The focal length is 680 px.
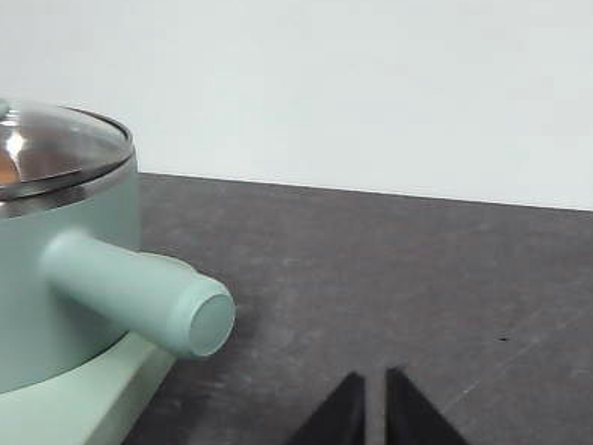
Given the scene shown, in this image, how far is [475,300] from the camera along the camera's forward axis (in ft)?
1.695

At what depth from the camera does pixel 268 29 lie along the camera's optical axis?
0.712 metres

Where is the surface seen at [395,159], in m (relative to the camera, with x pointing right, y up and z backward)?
(0.108, 0.069, -0.737)

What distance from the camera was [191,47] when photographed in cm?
73.5

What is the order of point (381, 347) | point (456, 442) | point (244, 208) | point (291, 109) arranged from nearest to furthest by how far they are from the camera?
point (456, 442) → point (381, 347) → point (244, 208) → point (291, 109)

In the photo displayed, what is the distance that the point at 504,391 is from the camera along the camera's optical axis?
407 mm

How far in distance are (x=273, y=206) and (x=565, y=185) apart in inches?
12.35

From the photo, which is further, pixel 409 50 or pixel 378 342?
pixel 409 50

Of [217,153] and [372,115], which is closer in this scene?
[372,115]

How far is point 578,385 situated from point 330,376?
0.511 feet

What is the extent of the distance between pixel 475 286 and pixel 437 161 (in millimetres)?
224

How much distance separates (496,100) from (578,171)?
11.8cm

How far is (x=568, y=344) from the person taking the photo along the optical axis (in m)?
0.457

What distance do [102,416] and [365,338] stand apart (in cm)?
20.8

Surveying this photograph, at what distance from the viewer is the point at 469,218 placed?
26.87 inches

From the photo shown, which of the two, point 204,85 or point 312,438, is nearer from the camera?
point 312,438

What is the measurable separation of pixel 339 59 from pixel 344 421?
0.643 m

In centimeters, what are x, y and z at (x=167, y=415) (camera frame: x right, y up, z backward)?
(-7.1, -10.6, -38.6)

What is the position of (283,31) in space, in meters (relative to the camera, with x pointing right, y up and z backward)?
(-0.013, 0.197, -0.710)

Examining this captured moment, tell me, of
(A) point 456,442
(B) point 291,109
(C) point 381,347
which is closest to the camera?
(A) point 456,442

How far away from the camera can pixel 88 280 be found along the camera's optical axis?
289 millimetres

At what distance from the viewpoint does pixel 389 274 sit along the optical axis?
0.558m

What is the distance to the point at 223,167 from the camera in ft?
2.551
